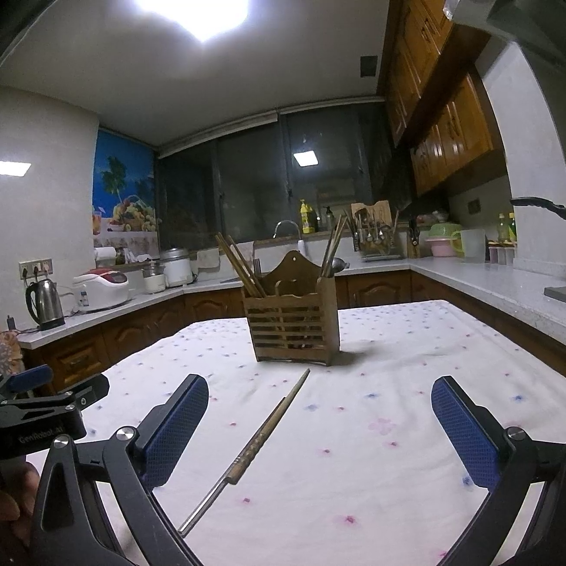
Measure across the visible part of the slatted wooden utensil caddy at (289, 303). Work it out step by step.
Physical size ≈ 18.6 cm
Endpoints: (285, 255), (295, 360)
Apparent size = √((295 − 285)² + (360 − 255)²) = 105 px
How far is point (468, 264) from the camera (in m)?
1.093
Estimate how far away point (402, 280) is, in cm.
143.0
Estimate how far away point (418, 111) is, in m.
1.173
